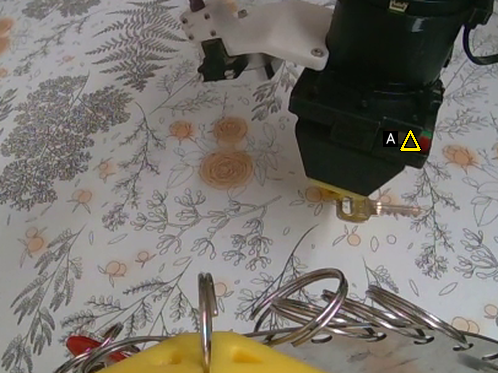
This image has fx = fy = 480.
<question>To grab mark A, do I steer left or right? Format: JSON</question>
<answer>{"value": "right"}</answer>
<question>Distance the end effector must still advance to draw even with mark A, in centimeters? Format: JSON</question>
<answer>{"value_cm": 13.2}</answer>
